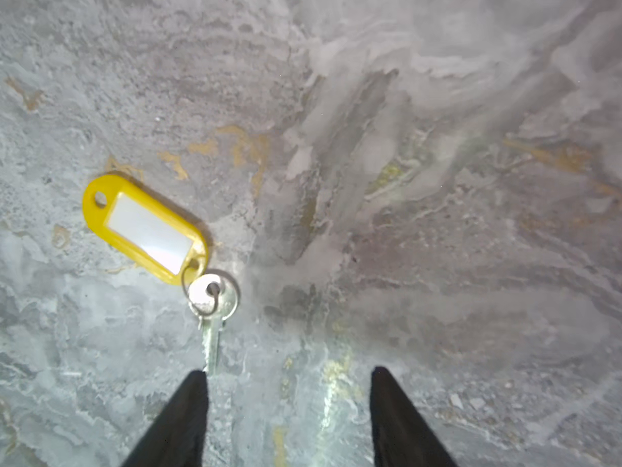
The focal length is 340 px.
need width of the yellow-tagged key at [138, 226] The yellow-tagged key at [138, 226]: about 2.1 centimetres.
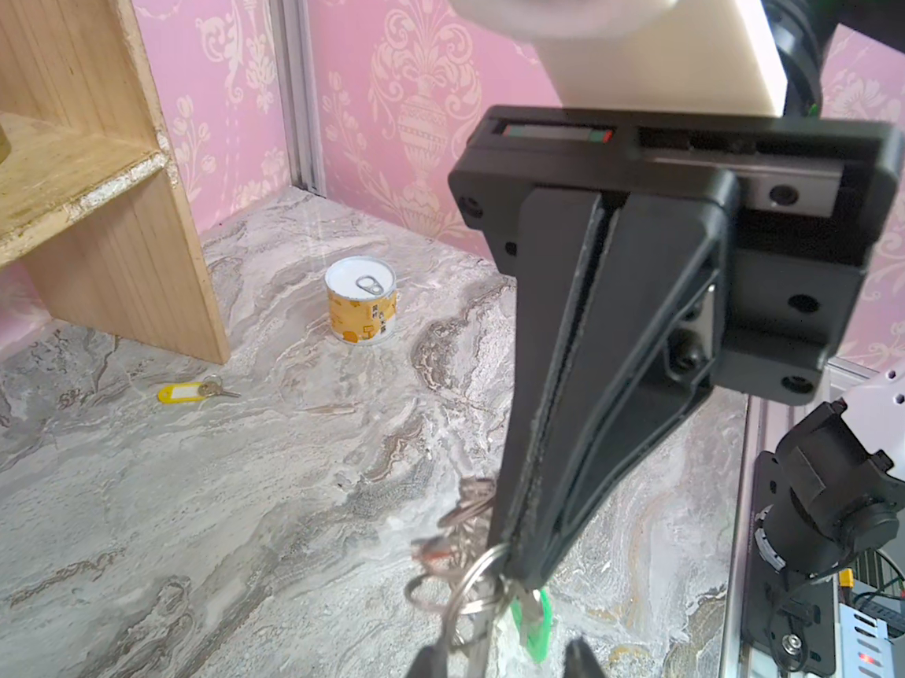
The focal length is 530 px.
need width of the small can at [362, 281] The small can at [362, 281]: about 7.1 centimetres.
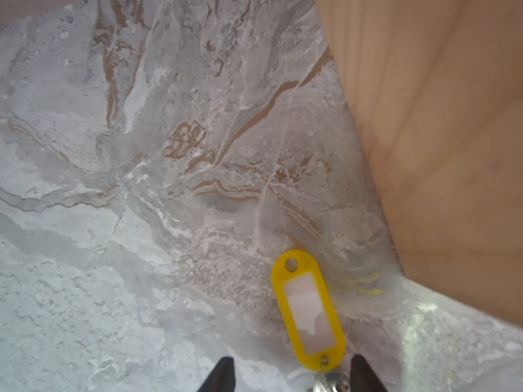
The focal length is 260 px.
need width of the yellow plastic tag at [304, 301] The yellow plastic tag at [304, 301]: about 2.2 centimetres.
